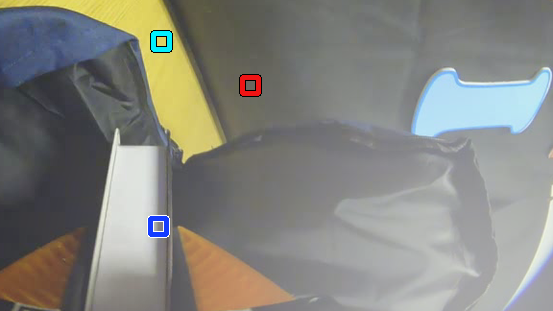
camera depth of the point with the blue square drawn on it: 5 inches
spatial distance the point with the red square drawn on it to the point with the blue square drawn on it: 15 inches
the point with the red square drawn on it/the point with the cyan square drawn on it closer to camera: the point with the cyan square drawn on it
